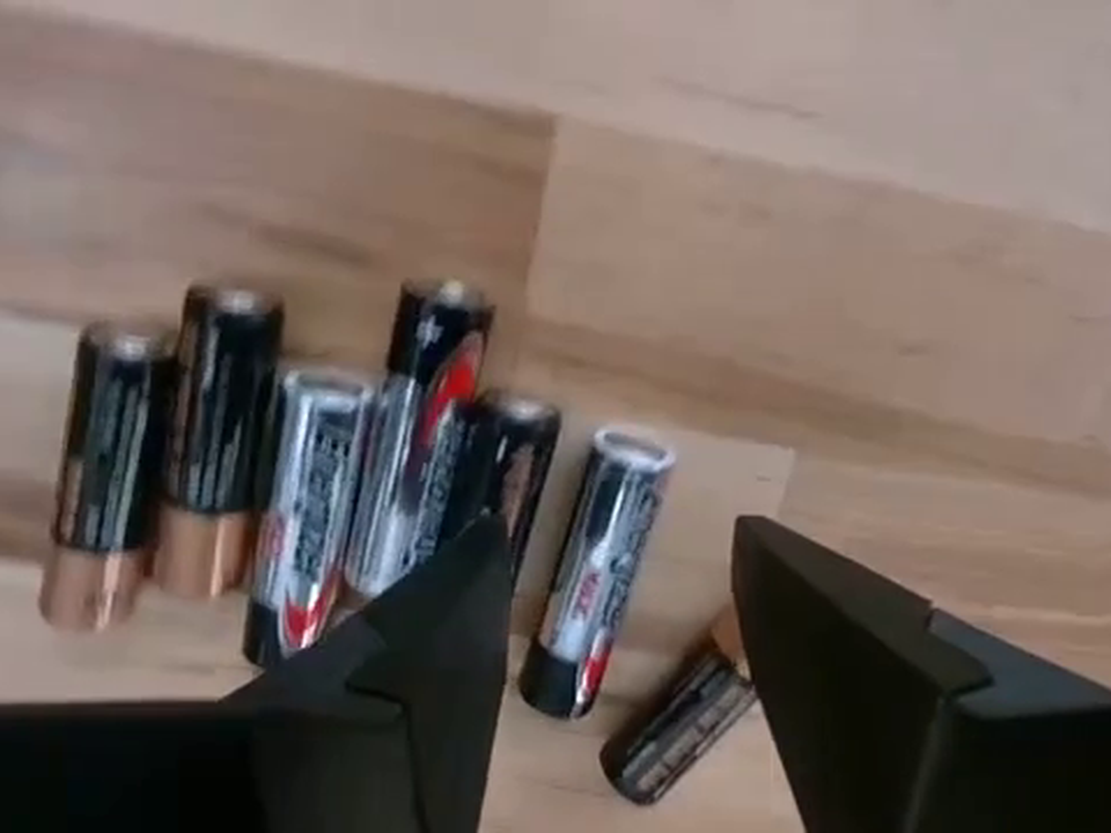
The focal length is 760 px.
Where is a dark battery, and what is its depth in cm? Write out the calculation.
Position in the image: (232, 315)
Edge pixels: (169, 436), (258, 449)
Span in pixels = √((258 - 169)² + (449 - 436)²) = 90 px
True span ≈ 1.4 cm
Distance from the camera = focal length · true span / span in pixels = 760 · 1.4 / 90 = 11.8 cm
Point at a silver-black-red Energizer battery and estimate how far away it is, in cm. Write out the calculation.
Position in the image: (443, 320)
Edge pixels: (372, 431), (460, 451)
Span in pixels = √((460 - 372)² + (451 - 431)²) = 90 px
True span ≈ 1.4 cm
Distance from the camera = focal length · true span / span in pixels = 760 · 1.4 / 90 = 11.8 cm
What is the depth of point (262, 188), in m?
0.110
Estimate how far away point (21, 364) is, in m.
0.116
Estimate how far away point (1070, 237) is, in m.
0.118
